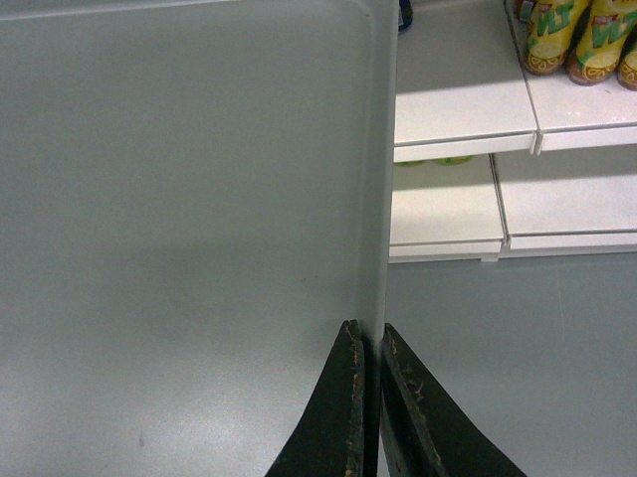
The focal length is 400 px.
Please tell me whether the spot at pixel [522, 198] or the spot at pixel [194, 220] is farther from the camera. I think the spot at pixel [522, 198].
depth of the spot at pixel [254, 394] Roughly 10.7 cm.
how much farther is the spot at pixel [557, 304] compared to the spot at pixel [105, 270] The spot at pixel [557, 304] is farther by 74.5 cm.
